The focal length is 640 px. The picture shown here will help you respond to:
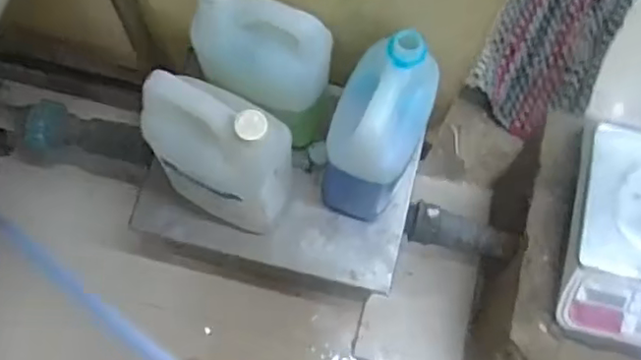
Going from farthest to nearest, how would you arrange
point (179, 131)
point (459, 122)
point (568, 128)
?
1. point (459, 122)
2. point (568, 128)
3. point (179, 131)

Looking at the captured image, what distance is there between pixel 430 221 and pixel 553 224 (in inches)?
8.74

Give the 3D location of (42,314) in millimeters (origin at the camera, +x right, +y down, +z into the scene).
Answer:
(-535, 258, 1234)

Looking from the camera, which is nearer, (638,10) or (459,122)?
(459,122)

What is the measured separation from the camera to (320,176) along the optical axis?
3.382 feet

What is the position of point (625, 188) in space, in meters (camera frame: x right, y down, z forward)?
(0.444, 0.012, 0.932)

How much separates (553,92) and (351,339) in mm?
672

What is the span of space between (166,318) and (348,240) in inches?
18.53

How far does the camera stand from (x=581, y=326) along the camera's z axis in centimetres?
96.5

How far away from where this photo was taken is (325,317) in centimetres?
121.9

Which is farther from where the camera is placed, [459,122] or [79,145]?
[459,122]

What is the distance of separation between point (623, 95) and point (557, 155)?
36.03 inches

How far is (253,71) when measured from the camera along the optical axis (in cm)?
87.3

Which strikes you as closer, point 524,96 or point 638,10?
point 524,96

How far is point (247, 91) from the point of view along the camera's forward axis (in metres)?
0.88

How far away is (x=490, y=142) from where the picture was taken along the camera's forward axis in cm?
136.9

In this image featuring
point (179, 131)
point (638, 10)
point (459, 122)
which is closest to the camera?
point (179, 131)

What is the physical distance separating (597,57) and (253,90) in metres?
0.86

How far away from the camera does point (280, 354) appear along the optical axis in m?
1.20

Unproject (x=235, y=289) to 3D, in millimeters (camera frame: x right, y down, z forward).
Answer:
(-163, 210, 1228)

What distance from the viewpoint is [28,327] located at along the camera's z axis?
122.6 cm

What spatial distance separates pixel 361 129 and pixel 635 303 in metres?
0.50

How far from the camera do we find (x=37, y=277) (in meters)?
1.24
